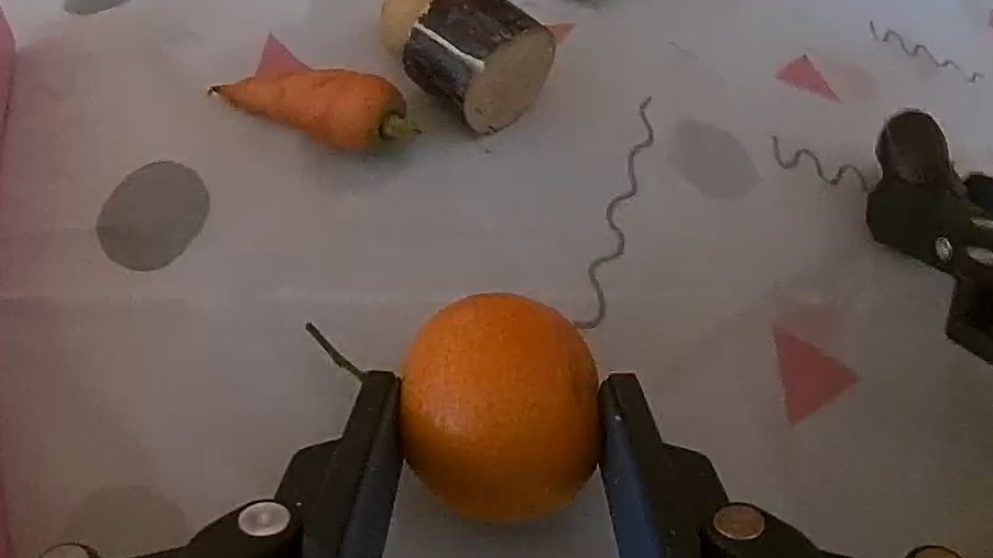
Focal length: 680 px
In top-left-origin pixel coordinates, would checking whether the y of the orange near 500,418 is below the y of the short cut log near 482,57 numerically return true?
No

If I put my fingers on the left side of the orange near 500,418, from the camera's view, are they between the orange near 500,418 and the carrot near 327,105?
Yes

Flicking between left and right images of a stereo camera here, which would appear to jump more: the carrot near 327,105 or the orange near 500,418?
The orange

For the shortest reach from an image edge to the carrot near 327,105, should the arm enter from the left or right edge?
Left

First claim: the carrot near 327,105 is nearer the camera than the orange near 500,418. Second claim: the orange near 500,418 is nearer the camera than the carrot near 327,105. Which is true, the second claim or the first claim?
The second claim

